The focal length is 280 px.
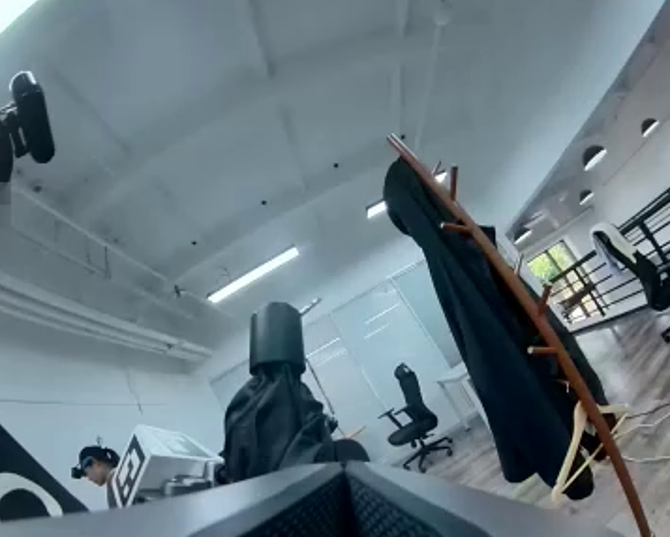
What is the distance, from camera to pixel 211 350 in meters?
4.25

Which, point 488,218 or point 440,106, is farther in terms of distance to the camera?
point 488,218

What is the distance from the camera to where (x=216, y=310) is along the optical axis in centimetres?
441.5

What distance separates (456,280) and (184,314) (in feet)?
13.59

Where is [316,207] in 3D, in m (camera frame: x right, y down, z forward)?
(-0.281, -0.915, 4.311)

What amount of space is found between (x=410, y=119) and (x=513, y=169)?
68.17 inches

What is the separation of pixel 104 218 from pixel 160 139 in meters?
1.05

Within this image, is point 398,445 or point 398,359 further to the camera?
point 398,359

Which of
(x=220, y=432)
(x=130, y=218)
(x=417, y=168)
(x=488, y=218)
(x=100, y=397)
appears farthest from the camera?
(x=488, y=218)

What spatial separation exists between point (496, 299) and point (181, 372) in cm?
433.9

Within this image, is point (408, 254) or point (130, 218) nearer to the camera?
point (130, 218)

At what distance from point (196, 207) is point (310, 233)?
188.7cm

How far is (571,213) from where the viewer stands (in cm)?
438.7

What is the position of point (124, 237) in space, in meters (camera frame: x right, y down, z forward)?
(-2.433, -0.452, 2.983)

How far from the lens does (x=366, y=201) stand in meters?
4.72

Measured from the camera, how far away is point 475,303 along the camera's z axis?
72.4 cm

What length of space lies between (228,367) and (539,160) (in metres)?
5.45

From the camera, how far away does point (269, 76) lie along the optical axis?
256.4 cm

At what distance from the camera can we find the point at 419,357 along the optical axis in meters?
3.92

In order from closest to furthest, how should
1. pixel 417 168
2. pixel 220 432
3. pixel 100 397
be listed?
pixel 417 168 < pixel 100 397 < pixel 220 432

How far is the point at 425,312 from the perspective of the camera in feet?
13.98

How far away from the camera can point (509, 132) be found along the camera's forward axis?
355.2 cm

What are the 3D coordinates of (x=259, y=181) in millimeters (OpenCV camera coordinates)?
(-919, -1089, 3510)
